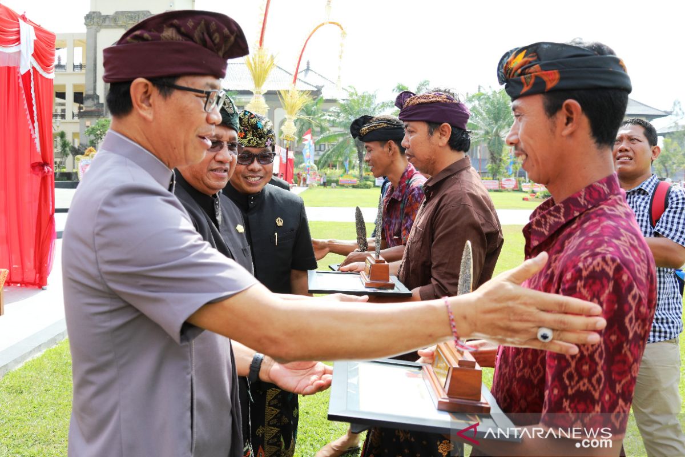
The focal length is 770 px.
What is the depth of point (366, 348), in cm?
117.8
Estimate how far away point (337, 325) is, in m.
1.175
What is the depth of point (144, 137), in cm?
129.2
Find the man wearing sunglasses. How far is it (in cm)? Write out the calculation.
Location: (209, 192)
Edges: (223, 254), (226, 99)
Size in the image = √((226 − 223)² + (254 − 99)²) = 155 px
Actual size ≈ 39.0 cm
Distance = focal length × actual size / size in the image = 770 × 39.0 / 155 = 193.7 cm
